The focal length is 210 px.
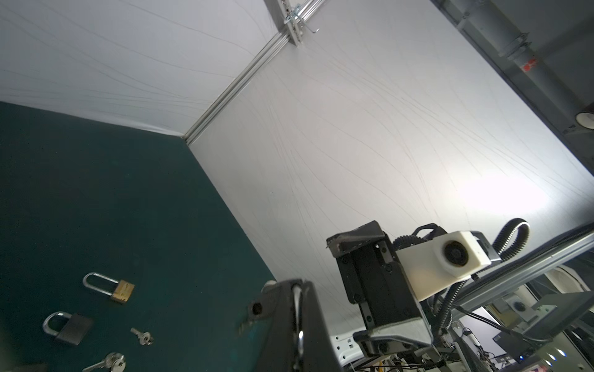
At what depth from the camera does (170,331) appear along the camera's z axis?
39.0cm

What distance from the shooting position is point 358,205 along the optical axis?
731 millimetres

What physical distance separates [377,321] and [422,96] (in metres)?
0.675

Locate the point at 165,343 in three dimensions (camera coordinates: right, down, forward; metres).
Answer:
(-0.230, 0.278, 0.375)

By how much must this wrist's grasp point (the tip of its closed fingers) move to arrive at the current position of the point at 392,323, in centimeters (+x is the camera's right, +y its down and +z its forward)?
(10.0, 8.4, 11.4)

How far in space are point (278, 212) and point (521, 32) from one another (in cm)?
259.8

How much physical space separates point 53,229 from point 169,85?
450mm

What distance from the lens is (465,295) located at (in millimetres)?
647

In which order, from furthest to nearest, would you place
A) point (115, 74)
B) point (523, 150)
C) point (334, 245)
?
point (523, 150) → point (115, 74) → point (334, 245)

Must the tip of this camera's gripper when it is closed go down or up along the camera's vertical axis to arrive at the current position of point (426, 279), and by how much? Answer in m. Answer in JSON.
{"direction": "down", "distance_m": 0.045}

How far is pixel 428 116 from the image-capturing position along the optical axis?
66.6 centimetres

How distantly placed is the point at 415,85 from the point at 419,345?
70.1 centimetres

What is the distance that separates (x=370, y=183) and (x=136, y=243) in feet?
2.194

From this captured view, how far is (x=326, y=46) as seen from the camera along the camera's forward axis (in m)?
0.743

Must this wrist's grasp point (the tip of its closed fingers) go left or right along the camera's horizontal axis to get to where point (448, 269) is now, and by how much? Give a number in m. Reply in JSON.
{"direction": "right", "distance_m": 0.145}

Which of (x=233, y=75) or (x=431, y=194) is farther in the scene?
(x=233, y=75)

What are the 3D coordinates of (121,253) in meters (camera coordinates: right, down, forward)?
(-0.335, 0.137, 0.406)

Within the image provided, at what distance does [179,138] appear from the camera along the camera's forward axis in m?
0.822

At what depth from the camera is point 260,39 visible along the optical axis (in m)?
0.727

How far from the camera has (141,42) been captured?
1.603 ft

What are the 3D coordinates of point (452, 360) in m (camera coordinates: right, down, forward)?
(0.502, 0.537, 0.656)

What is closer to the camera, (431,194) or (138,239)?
(138,239)

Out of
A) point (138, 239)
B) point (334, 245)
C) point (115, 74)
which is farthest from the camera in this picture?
point (115, 74)

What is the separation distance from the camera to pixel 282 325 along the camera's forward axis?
69 mm

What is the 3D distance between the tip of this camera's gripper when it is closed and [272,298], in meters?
0.025

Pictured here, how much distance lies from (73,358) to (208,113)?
0.740 m

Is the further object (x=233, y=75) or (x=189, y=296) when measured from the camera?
(x=233, y=75)
